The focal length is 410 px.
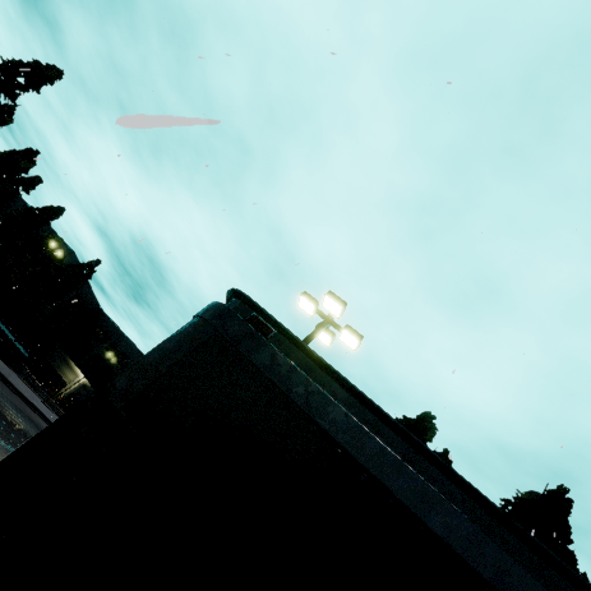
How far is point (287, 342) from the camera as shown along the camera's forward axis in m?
1.67

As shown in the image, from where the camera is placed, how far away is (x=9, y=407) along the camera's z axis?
75.7ft

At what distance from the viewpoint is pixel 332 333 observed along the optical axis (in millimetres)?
13712

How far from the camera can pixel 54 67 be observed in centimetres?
3427

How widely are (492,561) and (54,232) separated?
78.3 m

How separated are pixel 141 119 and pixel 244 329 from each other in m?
1.07

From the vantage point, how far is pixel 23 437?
68.2ft

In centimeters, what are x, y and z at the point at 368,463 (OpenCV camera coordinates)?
(24, 56, 138)

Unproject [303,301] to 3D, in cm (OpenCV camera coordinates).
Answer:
(26, 20, 1357)

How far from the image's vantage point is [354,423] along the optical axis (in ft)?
4.78

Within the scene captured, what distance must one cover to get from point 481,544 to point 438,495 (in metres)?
0.16

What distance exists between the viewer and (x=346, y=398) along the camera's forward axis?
156 centimetres

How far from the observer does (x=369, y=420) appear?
152 cm

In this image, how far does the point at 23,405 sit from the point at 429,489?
35.3 meters

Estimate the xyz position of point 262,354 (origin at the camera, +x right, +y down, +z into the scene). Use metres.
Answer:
(-0.13, 0.22, 1.58)

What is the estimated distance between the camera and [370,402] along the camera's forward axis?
151cm

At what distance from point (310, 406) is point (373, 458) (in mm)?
265
